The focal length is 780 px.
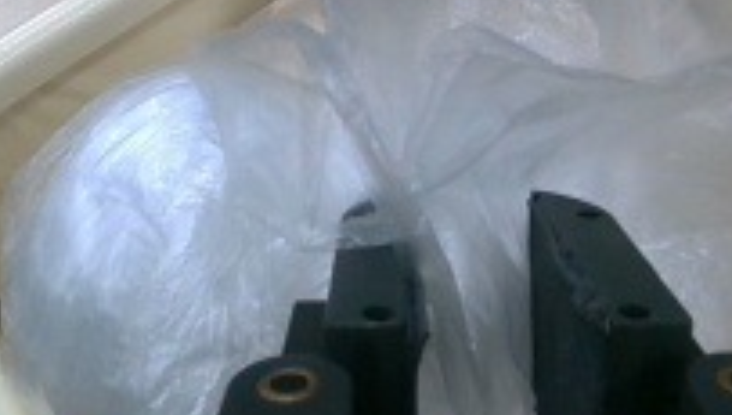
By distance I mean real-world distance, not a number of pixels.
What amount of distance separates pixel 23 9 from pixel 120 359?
0.355 m

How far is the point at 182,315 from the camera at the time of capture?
9.0cm

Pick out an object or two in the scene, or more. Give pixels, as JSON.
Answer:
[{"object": "bag", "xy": [585, 30]}]

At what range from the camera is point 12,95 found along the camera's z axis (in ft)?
0.513

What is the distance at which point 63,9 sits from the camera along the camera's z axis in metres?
0.159

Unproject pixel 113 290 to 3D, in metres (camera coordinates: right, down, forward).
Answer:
(-0.029, 0.010, 0.091)

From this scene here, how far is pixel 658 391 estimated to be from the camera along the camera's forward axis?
67 mm

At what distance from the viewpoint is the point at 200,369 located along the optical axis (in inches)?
3.51

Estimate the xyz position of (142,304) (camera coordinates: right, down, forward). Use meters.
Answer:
(-0.025, 0.011, 0.090)

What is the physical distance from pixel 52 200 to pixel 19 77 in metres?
0.069

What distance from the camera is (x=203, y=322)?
90 mm

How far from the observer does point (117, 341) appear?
3.55 inches

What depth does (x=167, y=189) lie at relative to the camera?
95mm

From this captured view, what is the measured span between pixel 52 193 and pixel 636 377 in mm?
72

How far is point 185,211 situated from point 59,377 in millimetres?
24
